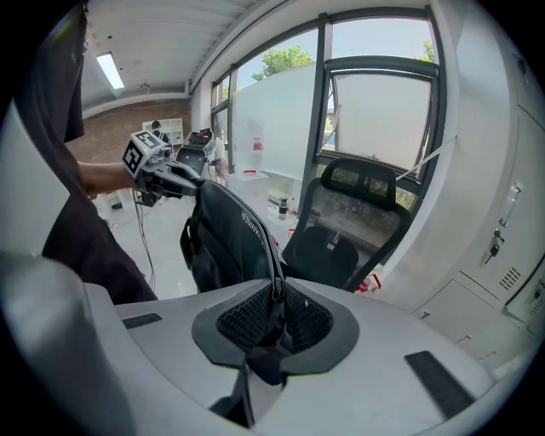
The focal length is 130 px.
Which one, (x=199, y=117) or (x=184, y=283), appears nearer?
(x=184, y=283)

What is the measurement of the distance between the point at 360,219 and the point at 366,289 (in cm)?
47.4

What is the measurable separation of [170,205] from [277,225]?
2211 mm

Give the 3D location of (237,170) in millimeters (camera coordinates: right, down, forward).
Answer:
(-354, -415, 1074)

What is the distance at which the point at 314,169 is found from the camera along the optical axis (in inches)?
43.66

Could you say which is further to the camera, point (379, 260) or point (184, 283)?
point (184, 283)

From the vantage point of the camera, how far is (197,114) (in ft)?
6.927

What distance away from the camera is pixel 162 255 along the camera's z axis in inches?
45.17

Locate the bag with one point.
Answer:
(225, 246)

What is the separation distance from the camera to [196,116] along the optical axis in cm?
218.7

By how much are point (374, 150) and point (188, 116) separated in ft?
13.297

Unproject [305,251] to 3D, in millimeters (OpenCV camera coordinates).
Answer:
(149, 181, 658)

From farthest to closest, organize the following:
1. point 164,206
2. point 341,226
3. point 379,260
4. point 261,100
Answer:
point 164,206 > point 261,100 > point 341,226 > point 379,260

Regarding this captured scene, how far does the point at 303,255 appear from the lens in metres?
0.660

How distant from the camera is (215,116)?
2206mm

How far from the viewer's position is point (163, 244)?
4.214ft

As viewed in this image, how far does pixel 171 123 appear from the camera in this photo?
7.195 feet

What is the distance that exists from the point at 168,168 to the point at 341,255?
69.0 centimetres
